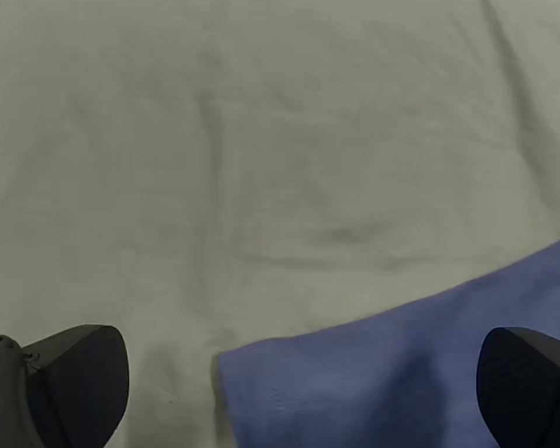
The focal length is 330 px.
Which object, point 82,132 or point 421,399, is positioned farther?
point 82,132

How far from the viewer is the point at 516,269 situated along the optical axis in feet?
0.396

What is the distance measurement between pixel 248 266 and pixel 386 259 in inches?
2.06

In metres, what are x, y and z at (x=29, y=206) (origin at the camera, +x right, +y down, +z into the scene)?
(-0.111, -0.003, 0.122)

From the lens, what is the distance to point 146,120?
147mm

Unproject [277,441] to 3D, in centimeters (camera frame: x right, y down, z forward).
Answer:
(-0.2, 6.7, 8.9)

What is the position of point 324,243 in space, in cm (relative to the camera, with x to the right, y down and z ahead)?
(1.7, 0.7, 12.5)

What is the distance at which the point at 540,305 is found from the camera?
112 mm

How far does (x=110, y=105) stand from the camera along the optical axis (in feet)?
0.493

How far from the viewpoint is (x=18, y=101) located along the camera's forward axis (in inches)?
5.84

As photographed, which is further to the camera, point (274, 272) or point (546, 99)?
point (546, 99)

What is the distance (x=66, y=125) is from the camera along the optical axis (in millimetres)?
142

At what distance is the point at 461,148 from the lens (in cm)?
15.4

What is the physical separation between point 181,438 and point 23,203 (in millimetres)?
116

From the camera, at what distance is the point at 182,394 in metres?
0.098

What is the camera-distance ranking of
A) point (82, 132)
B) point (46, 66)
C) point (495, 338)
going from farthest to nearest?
point (46, 66) → point (82, 132) → point (495, 338)

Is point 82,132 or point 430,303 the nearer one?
point 430,303

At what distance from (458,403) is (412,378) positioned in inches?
0.85

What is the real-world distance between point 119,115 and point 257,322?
0.118 meters

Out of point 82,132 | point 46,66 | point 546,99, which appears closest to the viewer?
point 82,132

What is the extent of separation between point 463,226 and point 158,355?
132mm

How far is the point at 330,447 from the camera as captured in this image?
89 mm

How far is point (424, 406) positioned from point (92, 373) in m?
0.102
